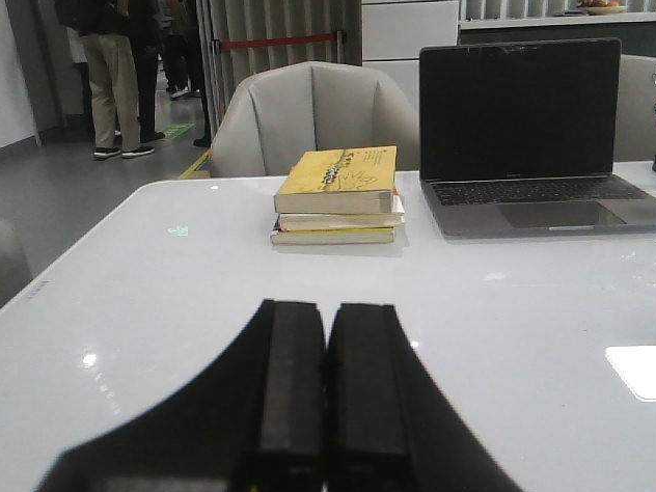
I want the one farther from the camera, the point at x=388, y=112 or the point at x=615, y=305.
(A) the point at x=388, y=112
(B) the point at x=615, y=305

A

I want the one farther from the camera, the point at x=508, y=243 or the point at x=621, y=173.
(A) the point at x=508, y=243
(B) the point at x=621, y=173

B

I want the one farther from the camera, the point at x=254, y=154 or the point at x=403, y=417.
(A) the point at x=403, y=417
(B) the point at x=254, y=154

B

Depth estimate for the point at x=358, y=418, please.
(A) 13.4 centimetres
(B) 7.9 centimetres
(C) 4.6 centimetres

B

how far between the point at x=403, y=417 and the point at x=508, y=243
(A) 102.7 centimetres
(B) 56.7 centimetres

B

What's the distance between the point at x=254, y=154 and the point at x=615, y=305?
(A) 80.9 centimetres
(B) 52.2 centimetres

A

